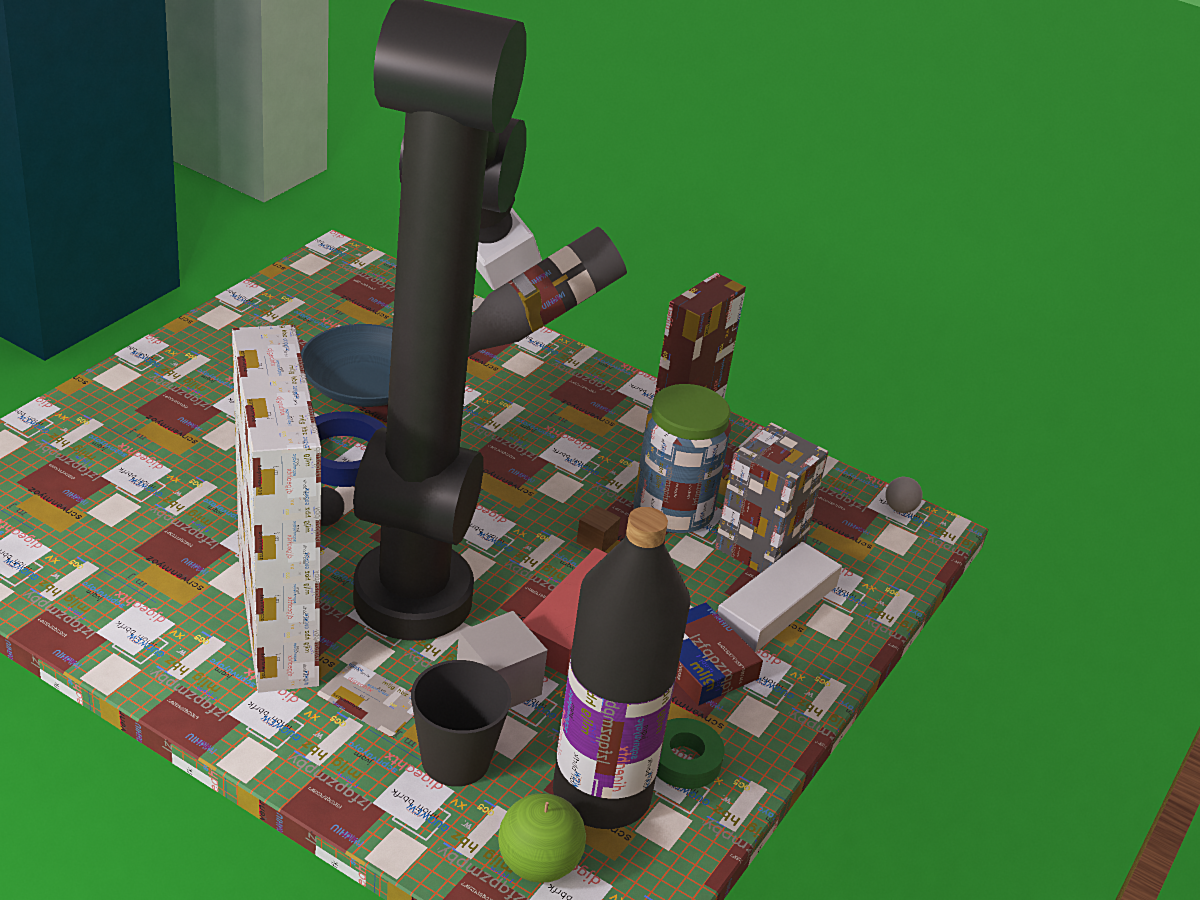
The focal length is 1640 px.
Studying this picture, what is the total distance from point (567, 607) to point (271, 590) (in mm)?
298

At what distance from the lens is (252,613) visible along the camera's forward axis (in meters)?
1.47

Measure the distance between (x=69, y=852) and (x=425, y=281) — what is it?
1.36 m

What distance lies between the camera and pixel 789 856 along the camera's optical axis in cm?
247.2

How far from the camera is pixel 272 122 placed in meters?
3.72

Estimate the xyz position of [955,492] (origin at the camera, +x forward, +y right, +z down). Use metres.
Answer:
(3.237, 0.703, 0.084)

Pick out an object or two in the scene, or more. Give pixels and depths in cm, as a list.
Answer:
- ball [903, 494]: 176.6 cm
- jar [683, 455]: 165.2 cm

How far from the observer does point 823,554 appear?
167.4cm

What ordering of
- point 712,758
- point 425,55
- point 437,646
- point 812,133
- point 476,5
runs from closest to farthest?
point 425,55, point 712,758, point 437,646, point 812,133, point 476,5

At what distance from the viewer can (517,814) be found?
1326mm

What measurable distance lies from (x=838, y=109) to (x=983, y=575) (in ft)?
6.35

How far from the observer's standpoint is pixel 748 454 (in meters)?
1.63

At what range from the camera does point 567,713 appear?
1.36 meters

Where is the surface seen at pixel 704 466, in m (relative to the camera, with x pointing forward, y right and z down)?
(1.665, 0.106, 0.017)

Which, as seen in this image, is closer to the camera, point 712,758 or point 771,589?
point 712,758

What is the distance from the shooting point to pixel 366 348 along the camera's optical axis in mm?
1903

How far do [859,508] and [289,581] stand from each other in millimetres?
674

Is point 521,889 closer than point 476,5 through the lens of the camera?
Yes
